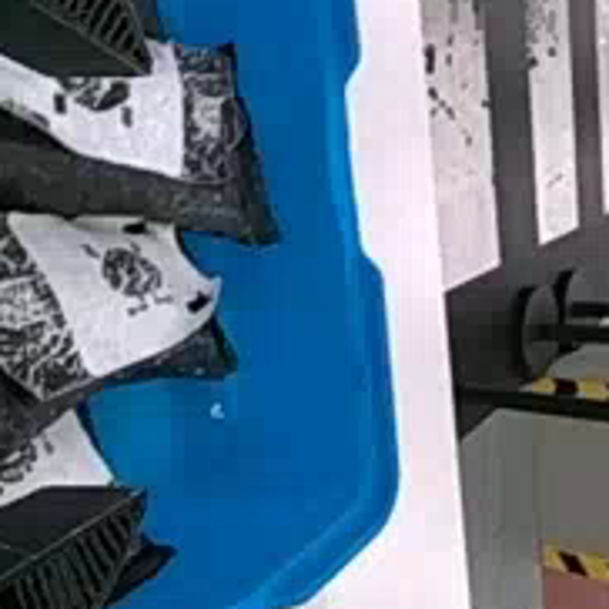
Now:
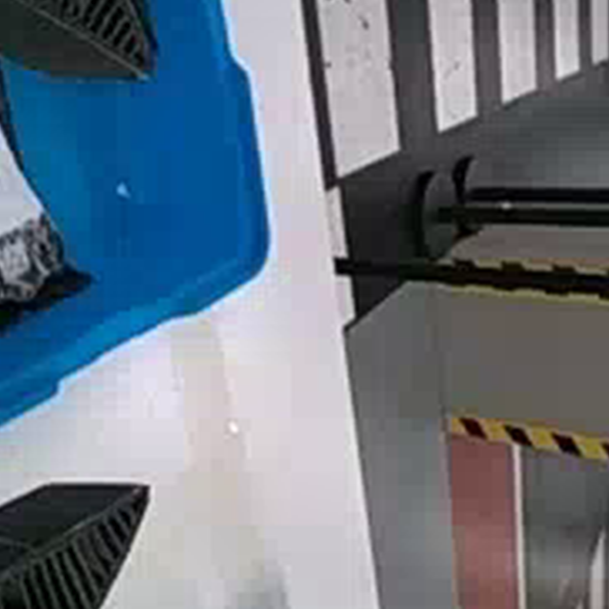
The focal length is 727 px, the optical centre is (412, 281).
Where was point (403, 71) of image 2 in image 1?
[505, 186]
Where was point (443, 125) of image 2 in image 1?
[544, 238]
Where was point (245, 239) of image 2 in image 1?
[369, 481]
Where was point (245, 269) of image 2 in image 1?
[365, 529]
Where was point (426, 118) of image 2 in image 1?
[528, 231]
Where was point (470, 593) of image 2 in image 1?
out of view
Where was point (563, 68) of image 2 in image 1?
out of view
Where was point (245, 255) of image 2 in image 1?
[368, 504]
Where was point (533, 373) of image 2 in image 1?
out of view
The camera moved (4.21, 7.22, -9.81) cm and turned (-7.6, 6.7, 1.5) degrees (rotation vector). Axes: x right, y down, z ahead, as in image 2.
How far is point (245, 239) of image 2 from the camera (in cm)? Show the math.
Same point in image 1: (369, 481)
Lens distortion: small
With the camera's turn undone = (369, 481) rotated by (7.6, -6.7, -1.5) degrees = (289, 384)
Shift in y = 384 - 239 = 145 px
Pixels from centre = 384 - 281 = 103 px
Depth = (focal length * move down - pixels from centre * move ahead) / shift = (727 * 7.22 - 103 * (-9.81)) / 145 = (5248.94 - (-1010.43)) / 145 = 6259.37 / 145 = 43.2 cm
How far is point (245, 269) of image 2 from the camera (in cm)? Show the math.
Same point in image 1: (365, 529)
Lens distortion: small
With the camera's turn undone = (365, 529) rotated by (7.6, -6.7, -1.5) degrees = (287, 430)
Shift in y = 430 - 269 = 161 px
Pixels from centre = 430 - 281 = 149 px
Depth = (focal length * move down - pixels from centre * move ahead) / shift = (727 * 7.22 - 149 * (-9.81)) / 161 = (5248.94 - (-1461.69)) / 161 = 6710.63 / 161 = 41.7 cm
